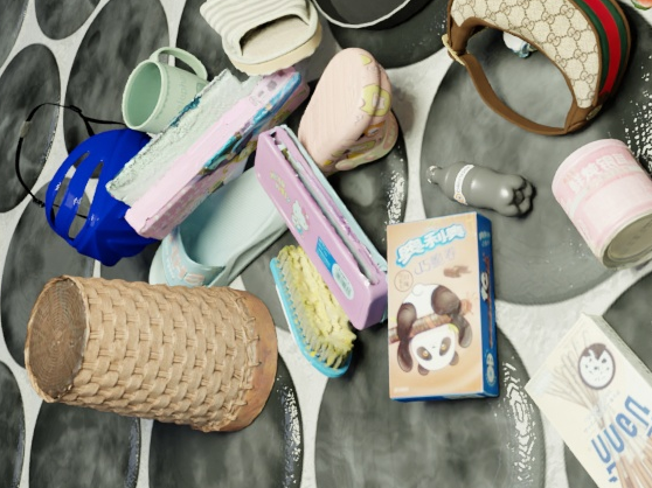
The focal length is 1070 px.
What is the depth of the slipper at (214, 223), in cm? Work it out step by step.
Opposite edges: (151, 283), (259, 182)
True size parallel to the image plane ≈ 16.0 cm
Size in pixels = √((259 - 151)² + (283 - 182)²) = 148 px
Depth = focal length · true size / size in pixels = 1070 · 16.0 / 148 = 115.7 cm
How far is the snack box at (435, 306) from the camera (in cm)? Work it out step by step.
Opposite edges: (439, 217), (447, 399)
True size parallel to the image plane ≈ 15.4 cm
Size in pixels = √((447 - 439)² + (399 - 217)²) = 182 px
Depth = focal length · true size / size in pixels = 1070 · 15.4 / 182 = 90.5 cm
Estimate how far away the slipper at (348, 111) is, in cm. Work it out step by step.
Opposite edges: (347, 48), (347, 171)
True size parallel to the image plane ≈ 11.8 cm
Size in pixels = 171 - 48 = 123 px
Depth = focal length · true size / size in pixels = 1070 · 11.8 / 123 = 102.7 cm
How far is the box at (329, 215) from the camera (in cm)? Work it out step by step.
Opposite edges: (262, 132), (384, 316)
True size parallel to the image plane ≈ 20.8 cm
Size in pixels = √((384 - 262)² + (316 - 132)²) = 221 px
Depth = focal length · true size / size in pixels = 1070 · 20.8 / 221 = 100.7 cm
